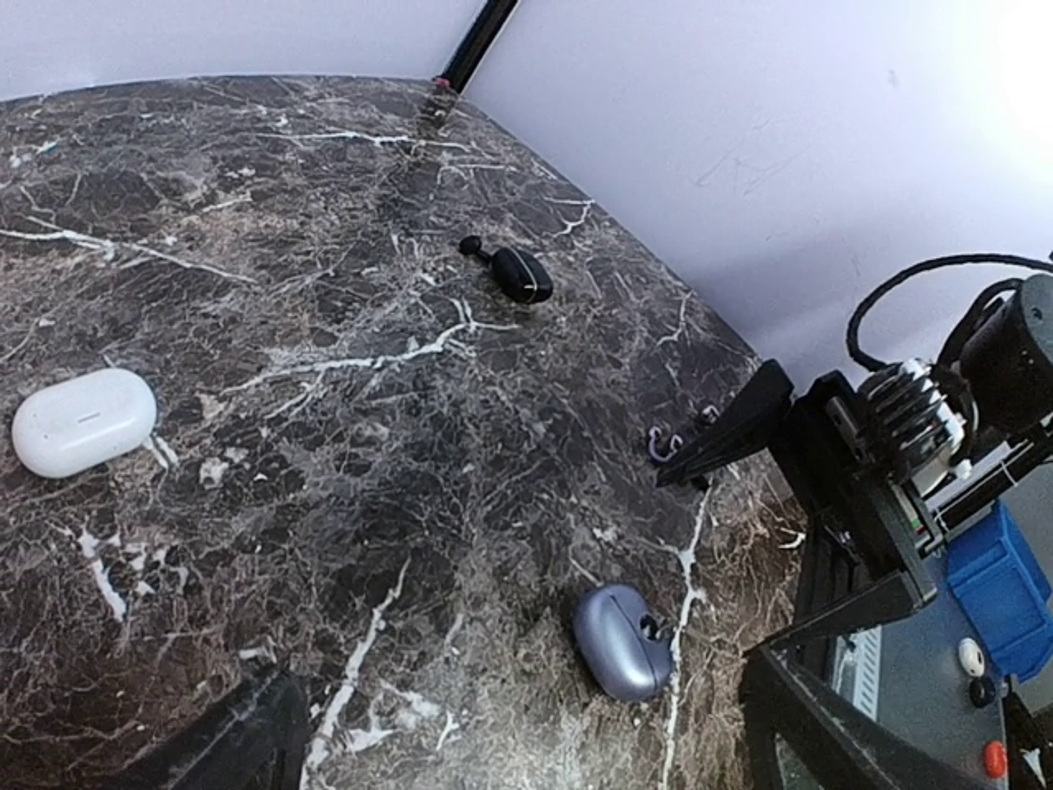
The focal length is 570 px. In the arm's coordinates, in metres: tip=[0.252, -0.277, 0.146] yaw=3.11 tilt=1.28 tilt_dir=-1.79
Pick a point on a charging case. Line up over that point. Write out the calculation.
Charging case: at (92, 418)
Going straight down, the gripper lands at: (336, 768)
Gap right in the image ~ -0.133 m
Gap up in the image ~ 0.097 m
Image right, in the arm's axes = (cos(yaw), sin(yaw)) = (cos(3.11), sin(3.11)) = (-1.000, 0.032)
Image up, in the arm's axes = (-sin(yaw), cos(yaw)) = (-0.032, -1.000)
Move = gap right * image right + gap up * image up = -0.133 * (-1.000, 0.032) + 0.097 * (-0.032, -1.000) = (0.130, -0.101) m
Goal = tip + move = (0.252, -0.277) + (0.130, -0.101) = (0.382, -0.378) m
Length of the move = sqrt(0.130**2 + (-0.101)**2) = 0.165 m
Lined up already (within 0.02 m)? 0.165 >= 0.02, so no
